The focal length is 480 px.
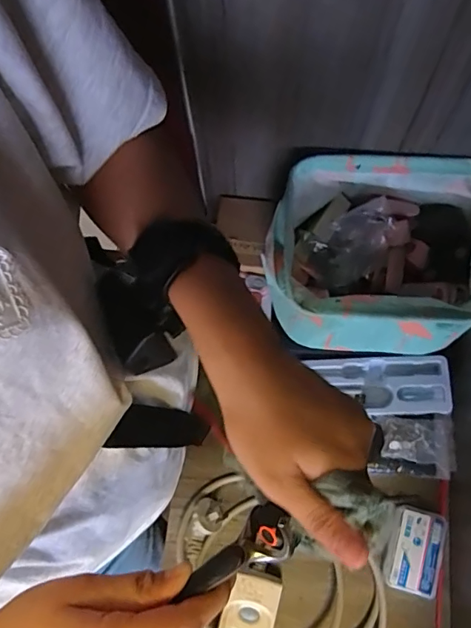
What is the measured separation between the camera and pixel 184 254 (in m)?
0.28

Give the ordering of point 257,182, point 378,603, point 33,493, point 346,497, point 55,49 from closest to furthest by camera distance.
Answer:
point 346,497
point 55,49
point 33,493
point 378,603
point 257,182

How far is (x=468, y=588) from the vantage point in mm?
428

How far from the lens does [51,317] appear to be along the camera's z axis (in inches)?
8.85

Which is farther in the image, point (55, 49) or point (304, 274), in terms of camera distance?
point (304, 274)

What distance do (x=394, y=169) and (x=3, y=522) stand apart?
437 mm

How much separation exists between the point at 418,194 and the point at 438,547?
36.1cm

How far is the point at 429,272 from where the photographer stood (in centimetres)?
50.9

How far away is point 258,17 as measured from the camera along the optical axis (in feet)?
1.20

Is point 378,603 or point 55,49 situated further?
point 378,603

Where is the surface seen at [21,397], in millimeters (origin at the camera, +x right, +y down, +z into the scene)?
(-102, 41, 232)

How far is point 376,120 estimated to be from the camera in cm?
44.3

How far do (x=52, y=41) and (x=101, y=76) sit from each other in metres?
0.03

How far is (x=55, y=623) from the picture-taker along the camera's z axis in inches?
8.16

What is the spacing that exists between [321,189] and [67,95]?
0.984 ft

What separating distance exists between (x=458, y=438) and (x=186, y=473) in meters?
0.29

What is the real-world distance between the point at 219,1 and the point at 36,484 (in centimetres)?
34.5

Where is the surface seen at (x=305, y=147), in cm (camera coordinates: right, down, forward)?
(7.0, -16.3, 48.7)

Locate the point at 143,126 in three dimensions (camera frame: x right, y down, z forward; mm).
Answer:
(-53, -109, 296)

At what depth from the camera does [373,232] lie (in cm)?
48.2

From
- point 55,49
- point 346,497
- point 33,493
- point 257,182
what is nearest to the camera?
point 346,497

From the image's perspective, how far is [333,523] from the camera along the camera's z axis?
0.693 feet

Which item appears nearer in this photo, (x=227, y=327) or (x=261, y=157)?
(x=227, y=327)
